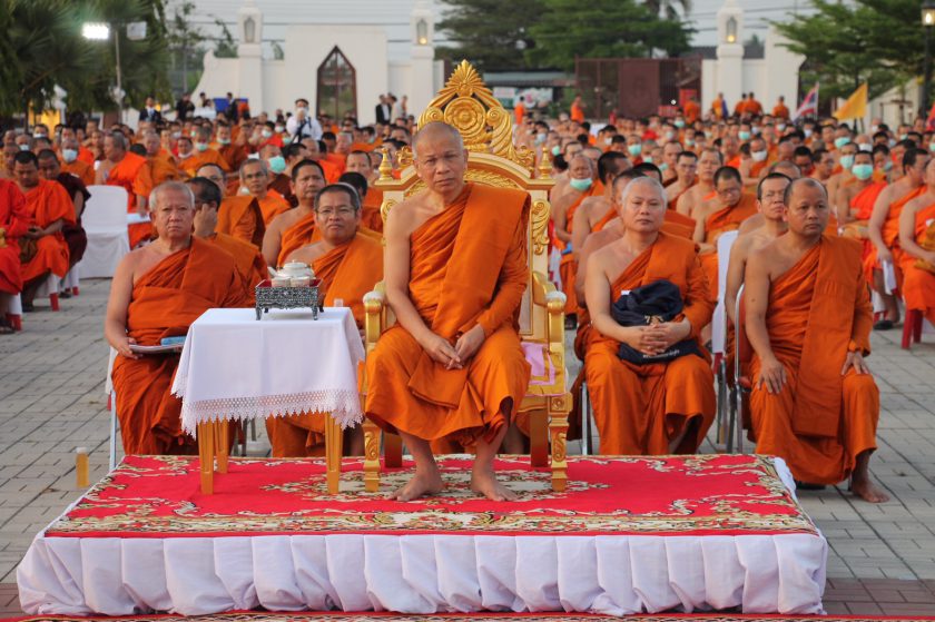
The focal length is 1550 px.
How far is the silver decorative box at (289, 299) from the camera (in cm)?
567.2
